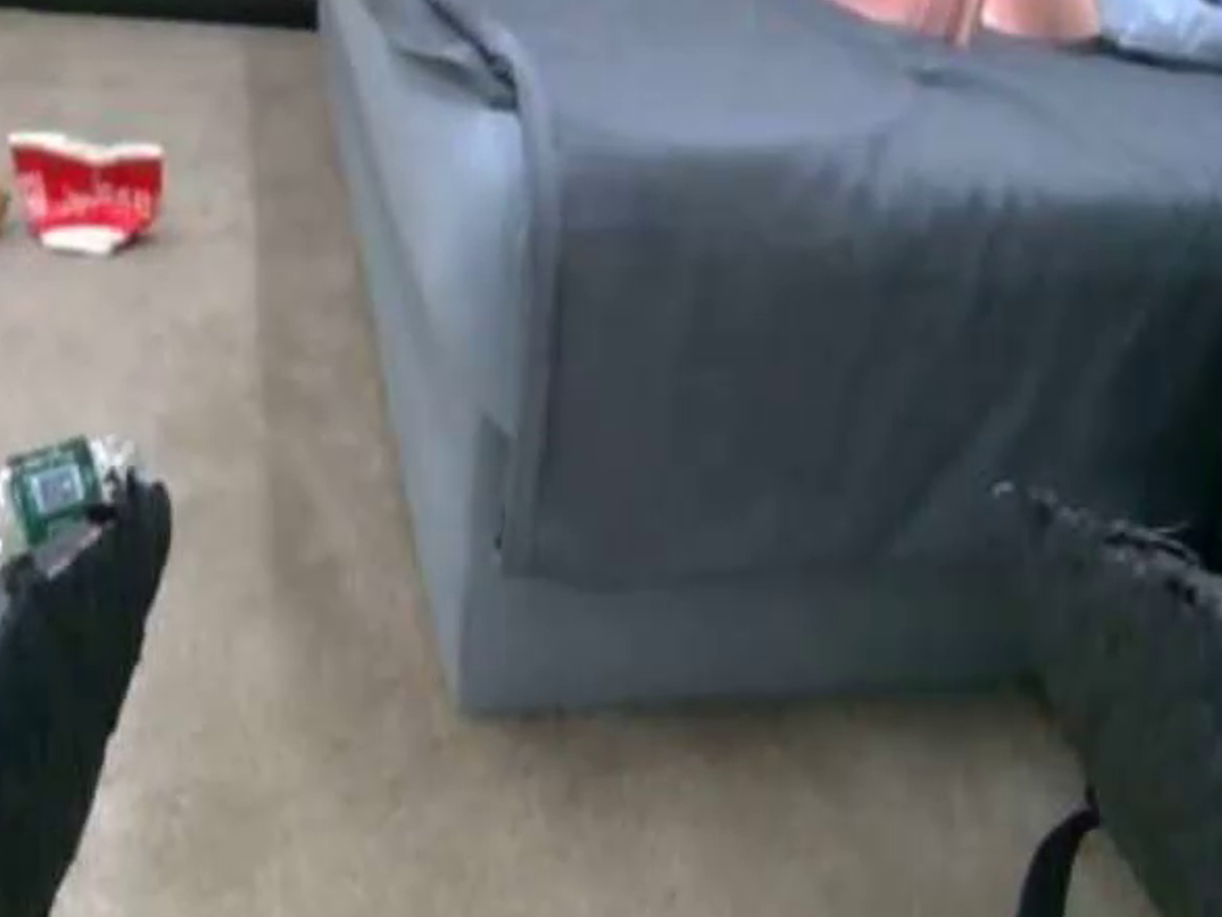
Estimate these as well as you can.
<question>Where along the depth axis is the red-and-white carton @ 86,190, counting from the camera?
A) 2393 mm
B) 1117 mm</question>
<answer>B)</answer>
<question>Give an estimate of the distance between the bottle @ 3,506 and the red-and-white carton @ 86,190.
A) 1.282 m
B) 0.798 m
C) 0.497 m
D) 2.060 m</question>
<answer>C)</answer>
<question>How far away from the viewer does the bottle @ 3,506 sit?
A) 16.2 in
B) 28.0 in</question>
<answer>B)</answer>
